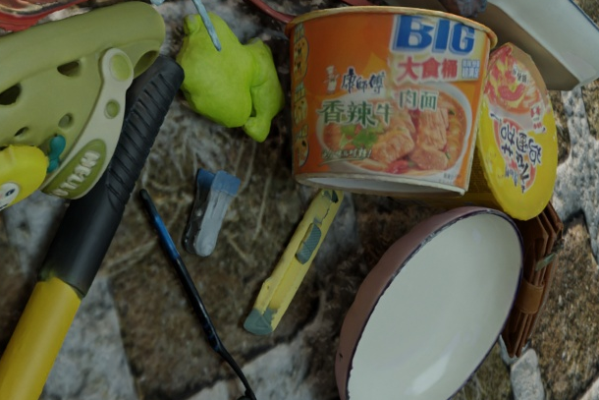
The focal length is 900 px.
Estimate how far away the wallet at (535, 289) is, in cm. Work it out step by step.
Edge pixels: (539, 214), (519, 356)
Actual span: about 12.3 cm
Span in pixels = sqrt((539 - 519)^2 + (356 - 214)^2) = 143 px
Depth = focal length * actual span / span in pixels = 900 * 12.3 / 143 = 77.4 cm
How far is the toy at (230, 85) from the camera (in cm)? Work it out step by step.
Edge pixels: (179, 49), (283, 102)
Actual span: about 7.9 cm
Span in pixels = sqrt((283 - 179)^2 + (102 - 49)^2) = 117 px
Depth = focal length * actual span / span in pixels = 900 * 7.9 / 117 = 60.8 cm
